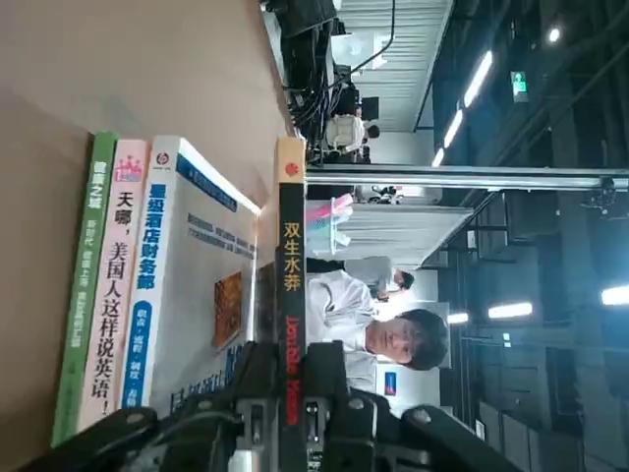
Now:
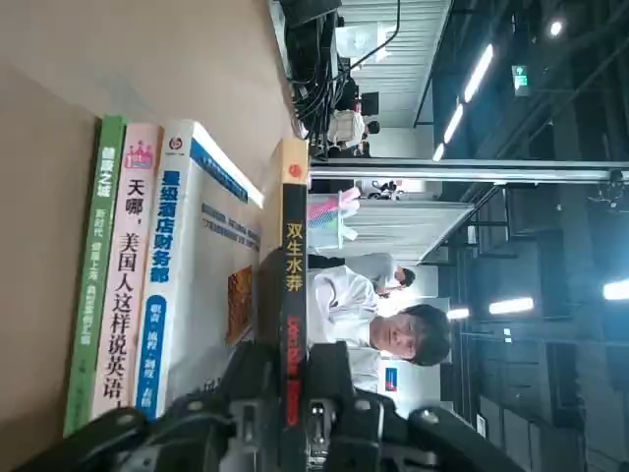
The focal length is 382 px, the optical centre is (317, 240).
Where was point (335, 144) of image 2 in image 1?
[335, 148]
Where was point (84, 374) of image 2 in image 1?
[73, 375]
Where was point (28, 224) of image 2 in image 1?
[21, 235]
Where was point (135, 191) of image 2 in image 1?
[124, 203]
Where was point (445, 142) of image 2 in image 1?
[445, 146]
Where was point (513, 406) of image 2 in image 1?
[512, 411]
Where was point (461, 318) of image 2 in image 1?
[460, 322]
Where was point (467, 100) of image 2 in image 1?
[467, 105]
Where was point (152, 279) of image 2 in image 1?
[139, 286]
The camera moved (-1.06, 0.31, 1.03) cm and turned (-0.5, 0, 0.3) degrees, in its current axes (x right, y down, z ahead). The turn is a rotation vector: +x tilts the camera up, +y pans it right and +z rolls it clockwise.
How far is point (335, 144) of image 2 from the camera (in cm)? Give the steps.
Same point in image 1: (335, 148)
Lens distortion: small
Without the rotation = (335, 148) rotated by (0.5, 0, -0.3) degrees = (335, 144)
Parallax in x = 335 - 335 = 0 px, too small to triangulate
Estimated depth ≈ 533.4 cm
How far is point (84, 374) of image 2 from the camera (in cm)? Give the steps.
Same point in image 1: (73, 375)
Lens distortion: small
Without the rotation = (73, 375) rotated by (0.5, 0, -0.3) degrees = (74, 373)
Parallax in x = 74 - 84 = -10 px
Pixels from centre = 74 - 317 = -243 px
Depth = (focal length * move right - pixels from centre * move ahead) / parallax = (382 * (-1.06) - (-243) * 1.03) / (-10) = (-404.92 - (-250.29)) / (-10) = -154.63 / (-10) = 15.5 cm
